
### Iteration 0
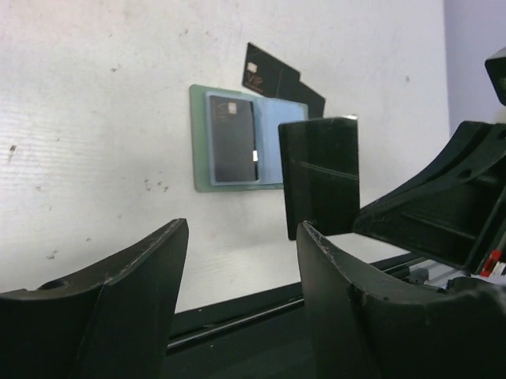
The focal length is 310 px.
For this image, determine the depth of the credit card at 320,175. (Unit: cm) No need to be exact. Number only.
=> 21

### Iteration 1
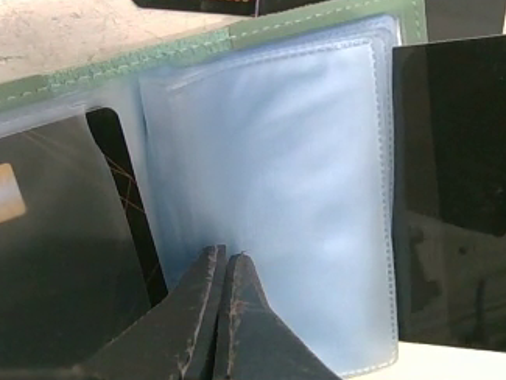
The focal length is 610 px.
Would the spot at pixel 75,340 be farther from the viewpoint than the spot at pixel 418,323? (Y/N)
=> N
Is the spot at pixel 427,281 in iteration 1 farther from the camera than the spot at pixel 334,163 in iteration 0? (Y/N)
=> N
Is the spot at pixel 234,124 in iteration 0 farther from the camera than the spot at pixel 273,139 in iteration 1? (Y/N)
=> Y
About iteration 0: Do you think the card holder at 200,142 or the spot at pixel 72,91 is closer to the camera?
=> spot at pixel 72,91
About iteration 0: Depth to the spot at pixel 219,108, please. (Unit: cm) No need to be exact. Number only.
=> 31
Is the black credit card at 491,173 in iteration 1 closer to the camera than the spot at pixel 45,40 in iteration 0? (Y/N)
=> Y
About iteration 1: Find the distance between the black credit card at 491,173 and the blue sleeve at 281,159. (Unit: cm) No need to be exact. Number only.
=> 5
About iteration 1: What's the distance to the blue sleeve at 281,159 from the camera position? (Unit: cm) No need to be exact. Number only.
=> 15
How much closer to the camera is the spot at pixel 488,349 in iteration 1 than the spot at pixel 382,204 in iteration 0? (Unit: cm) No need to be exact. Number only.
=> 6
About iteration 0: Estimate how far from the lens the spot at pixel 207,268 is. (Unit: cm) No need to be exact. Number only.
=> 30
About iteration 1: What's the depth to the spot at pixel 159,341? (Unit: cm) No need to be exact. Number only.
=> 9
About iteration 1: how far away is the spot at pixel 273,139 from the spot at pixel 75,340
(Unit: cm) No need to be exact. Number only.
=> 6
